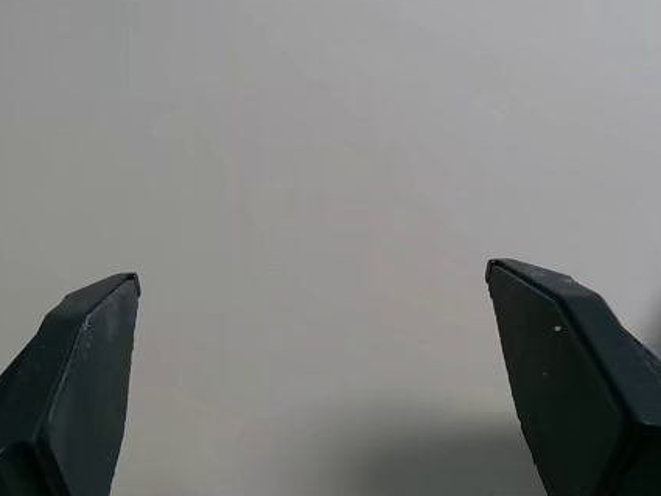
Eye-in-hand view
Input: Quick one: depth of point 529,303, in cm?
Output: about 10.9 cm
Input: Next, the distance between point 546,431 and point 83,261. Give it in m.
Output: about 0.210 m
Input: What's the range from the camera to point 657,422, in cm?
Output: about 7.8 cm
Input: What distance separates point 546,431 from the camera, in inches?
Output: about 4.0 in
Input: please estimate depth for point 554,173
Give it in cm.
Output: about 36.3 cm
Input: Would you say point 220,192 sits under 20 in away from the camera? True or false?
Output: true
